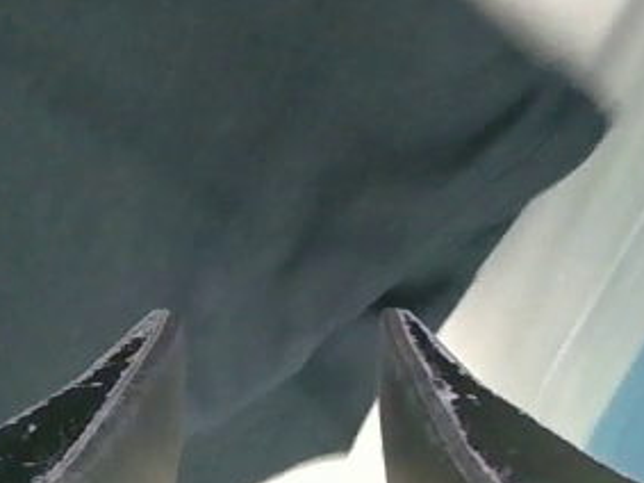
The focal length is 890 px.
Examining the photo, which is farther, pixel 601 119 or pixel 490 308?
pixel 490 308

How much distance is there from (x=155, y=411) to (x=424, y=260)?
104 millimetres

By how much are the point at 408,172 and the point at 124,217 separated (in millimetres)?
64

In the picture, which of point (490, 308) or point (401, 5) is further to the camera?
point (490, 308)

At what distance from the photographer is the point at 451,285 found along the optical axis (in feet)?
0.693

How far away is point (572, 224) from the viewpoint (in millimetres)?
215

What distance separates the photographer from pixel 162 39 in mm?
181

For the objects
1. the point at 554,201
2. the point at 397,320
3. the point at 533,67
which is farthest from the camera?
the point at 554,201

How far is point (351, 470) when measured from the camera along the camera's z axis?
23.6 cm

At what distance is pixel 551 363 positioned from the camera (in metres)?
0.230

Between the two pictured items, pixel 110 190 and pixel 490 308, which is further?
pixel 490 308

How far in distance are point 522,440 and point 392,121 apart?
111 millimetres

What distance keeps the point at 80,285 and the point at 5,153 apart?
34 millimetres

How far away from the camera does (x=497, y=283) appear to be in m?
0.219

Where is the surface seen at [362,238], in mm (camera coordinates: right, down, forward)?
(9, -1, 202)

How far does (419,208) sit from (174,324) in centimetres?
8.0

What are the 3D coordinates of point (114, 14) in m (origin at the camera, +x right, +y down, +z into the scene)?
(-0.042, -0.046, 0.179)

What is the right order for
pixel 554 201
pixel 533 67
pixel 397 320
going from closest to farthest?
pixel 397 320, pixel 533 67, pixel 554 201

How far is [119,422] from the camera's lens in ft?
0.309

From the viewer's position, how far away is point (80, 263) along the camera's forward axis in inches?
7.86

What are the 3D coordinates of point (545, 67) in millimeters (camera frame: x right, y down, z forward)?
(46, -36, 185)

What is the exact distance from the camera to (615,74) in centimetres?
20.1

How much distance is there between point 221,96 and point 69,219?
0.143ft
